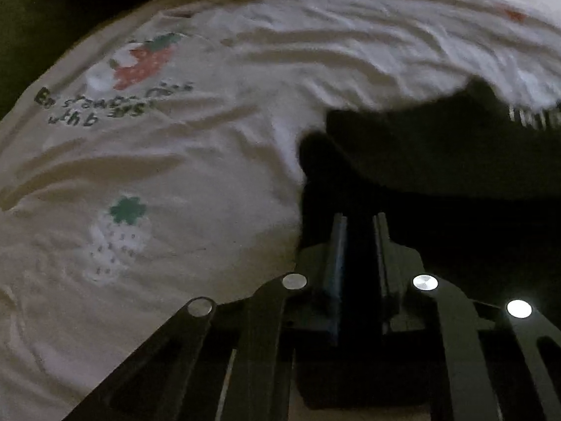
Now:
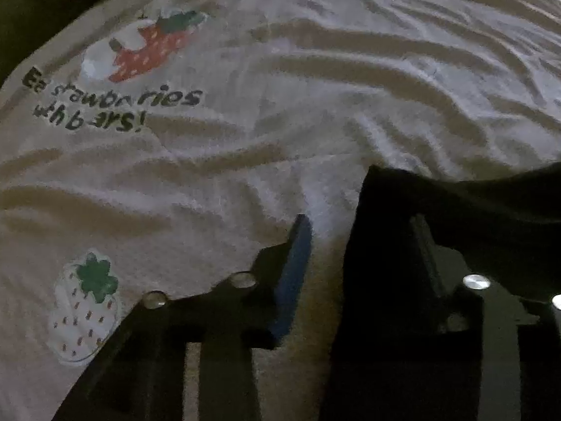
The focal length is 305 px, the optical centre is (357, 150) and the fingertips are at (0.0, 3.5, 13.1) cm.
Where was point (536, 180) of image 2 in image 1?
[438, 104]
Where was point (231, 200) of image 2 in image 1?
[225, 139]
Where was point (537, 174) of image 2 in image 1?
[438, 100]
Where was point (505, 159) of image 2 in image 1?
[414, 94]
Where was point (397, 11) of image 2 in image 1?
[328, 12]
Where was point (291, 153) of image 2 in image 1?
[263, 108]
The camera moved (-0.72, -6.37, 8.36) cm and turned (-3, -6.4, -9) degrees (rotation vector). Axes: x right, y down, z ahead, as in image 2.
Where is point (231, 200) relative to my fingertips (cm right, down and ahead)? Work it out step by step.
Match in image 1: (225, 139)
Lens distortion: too large to triangulate
Depth ≈ 15.7 cm
Right of the camera ≈ -6.9 cm
Down from the camera ≈ 2.8 cm
Offset = (right, down, depth) - fingertips = (-6.9, 2.8, 15.7) - (0.0, 3.5, 13.1) = (-6.9, -0.7, 2.6) cm
Between the fingers? no
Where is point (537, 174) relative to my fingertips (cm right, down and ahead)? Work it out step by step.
Match in image 1: (438, 100)
Lens distortion: too large to triangulate
Depth ≈ 18.0 cm
Right of the camera ≈ 12.2 cm
Down from the camera ≈ 1.6 cm
Offset = (right, down, depth) - fingertips = (12.2, 1.6, 18.0) - (0.0, 3.5, 13.1) = (12.2, -1.9, 4.9) cm
Between the fingers? no
